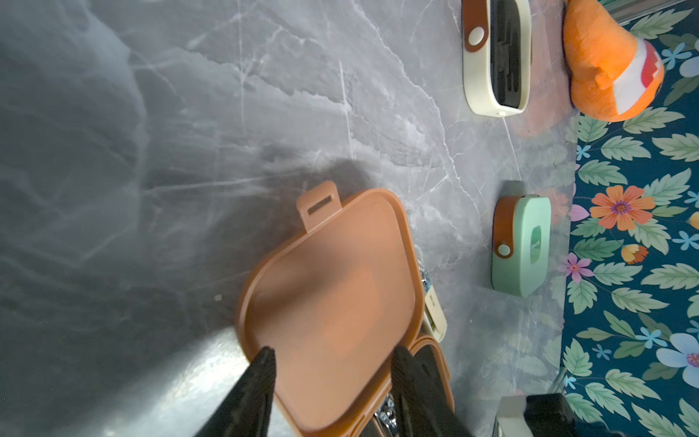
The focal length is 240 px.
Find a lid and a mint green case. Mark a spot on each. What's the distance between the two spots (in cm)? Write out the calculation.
Lid: at (331, 304), depth: about 13.2 cm
Mint green case: at (518, 272), depth: about 26.3 cm
Gap across the image: about 19.9 cm
Depth gap = 26.3 - 13.2 = 13.1 cm
Total distance = sqrt(gap across the image^2 + depth gap^2) = sqrt(19.9^2 + 13.1^2) = 23.8 cm
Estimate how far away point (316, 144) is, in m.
0.129
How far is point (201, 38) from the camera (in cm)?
9.5
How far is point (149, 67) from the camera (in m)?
0.086
